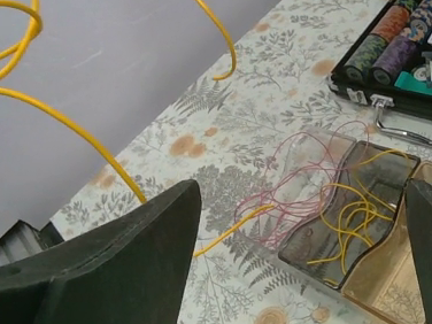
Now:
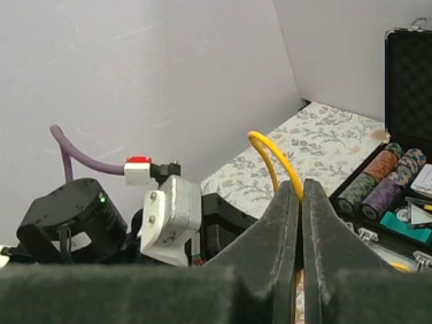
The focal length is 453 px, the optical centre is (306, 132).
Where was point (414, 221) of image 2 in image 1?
out of view
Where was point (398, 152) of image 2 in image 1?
[409, 5]
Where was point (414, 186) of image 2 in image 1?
[431, 40]
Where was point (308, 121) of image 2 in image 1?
out of view
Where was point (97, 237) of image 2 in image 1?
moved
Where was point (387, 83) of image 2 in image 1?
out of view
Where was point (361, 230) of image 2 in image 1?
[373, 97]
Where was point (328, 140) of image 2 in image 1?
[331, 10]
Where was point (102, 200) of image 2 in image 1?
moved
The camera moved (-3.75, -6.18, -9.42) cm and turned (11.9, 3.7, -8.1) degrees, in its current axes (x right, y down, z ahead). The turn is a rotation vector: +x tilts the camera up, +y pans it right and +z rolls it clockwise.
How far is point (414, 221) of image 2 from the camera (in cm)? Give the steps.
Match in image 1: out of view, so can't triangulate
Estimated depth ≈ 68.7 cm
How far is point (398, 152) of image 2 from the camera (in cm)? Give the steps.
Match in image 1: (409, 5)
Lens distortion: small
Without the rotation = (409, 5) rotated by (-11.9, -3.7, 8.1) degrees = (385, 116)
Parallax in y = 116 - 152 = -36 px
Pixels from centre = 116 - 132 = -16 px
Depth = (focal length × move down - pixels from centre × move ahead) / parallax = (453 × (-6.18) - (-16) × (-9.42)) / (-36) = (-2799.54 - 150.72) / (-36) = -2950.26 / (-36) = 82.0 cm
